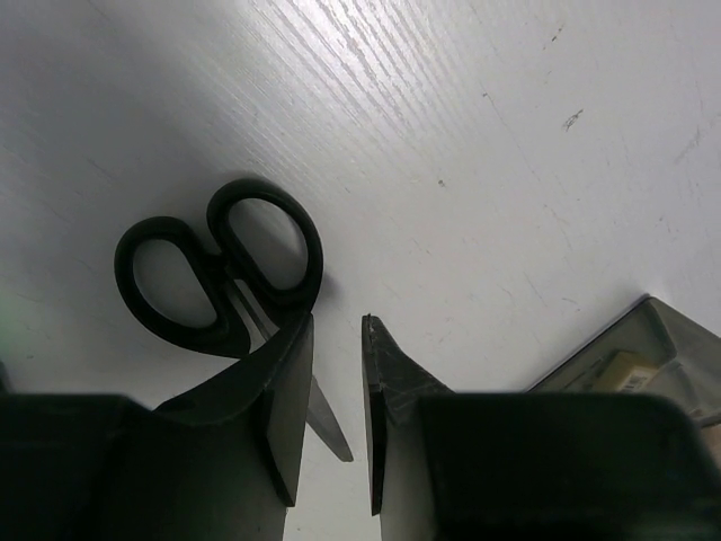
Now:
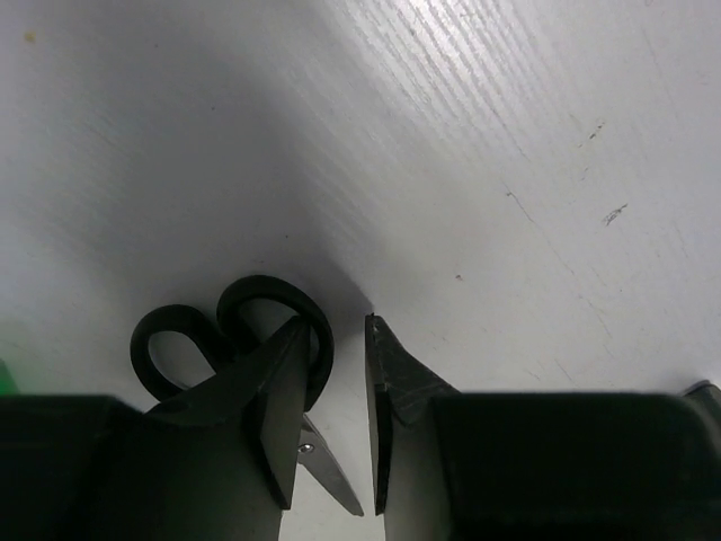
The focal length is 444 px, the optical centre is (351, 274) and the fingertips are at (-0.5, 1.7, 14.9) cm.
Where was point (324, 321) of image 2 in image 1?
[313, 229]
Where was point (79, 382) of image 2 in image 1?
[55, 309]
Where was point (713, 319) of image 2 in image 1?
[651, 230]
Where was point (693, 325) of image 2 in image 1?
[636, 236]
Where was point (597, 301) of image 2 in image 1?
[559, 210]
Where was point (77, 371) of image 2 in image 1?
[52, 296]
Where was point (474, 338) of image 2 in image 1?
[455, 250]
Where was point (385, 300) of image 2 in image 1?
[372, 206]
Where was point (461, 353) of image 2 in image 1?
[443, 267]
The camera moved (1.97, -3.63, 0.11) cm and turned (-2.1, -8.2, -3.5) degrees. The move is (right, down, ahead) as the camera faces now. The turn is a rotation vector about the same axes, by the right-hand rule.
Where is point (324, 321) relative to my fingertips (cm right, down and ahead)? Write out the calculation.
In image 1: (313, 229)
Lens distortion: small
Corrected for the turn = (313, 229) rotated by (2.1, 8.2, 3.5) degrees = (380, 212)
Disparity in y = 212 - 321 = -109 px
Pixels from centre = 212 - 274 = -62 px
Depth = (focal length * move down - pixels from centre * move ahead) / disparity = (444 * (-3.63) - (-62) * 0.11) / (-109) = (-1611.72 - (-6.82)) / (-109) = -1604.9 / (-109) = 14.7 cm
Right of the camera = (x - centre x) * depth / focal length = (324 - 351) * 14.7 / 444 = -0.9 cm
Down from the camera = (y - centre y) * depth / focal length = (321 - 274) * 14.7 / 444 = 1.6 cm
Offset = (right, down, depth) - fingertips = (-0.9, 1.6, 14.7) - (-0.5, 1.7, 14.9) = (-0.4, -0.1, -0.2) cm
Between the fingers? yes
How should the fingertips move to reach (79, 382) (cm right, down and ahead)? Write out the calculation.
In image 1: (55, 309)
Lens distortion: small
Corrected for the turn = (55, 309) rotated by (2.1, 8.2, 3.5) degrees = (139, 276)
Disparity in y = 276 - 382 = -106 px
Pixels from centre = 276 - 274 = 2 px
Depth = (focal length * move down - pixels from centre * move ahead) / disparity = (444 * (-3.63) - 2 * 0.11) / (-106) = (-1611.72 - 0.22) / (-106) = -1611.94 / (-106) = 15.2 cm
Right of the camera: about -9.5 cm
Down from the camera: about 3.7 cm
Offset = (right, down, depth) - fingertips = (-9.5, 3.7, 15.2) - (-0.5, 1.7, 14.9) = (-9.0, 2.0, 0.3) cm
Between the fingers? no
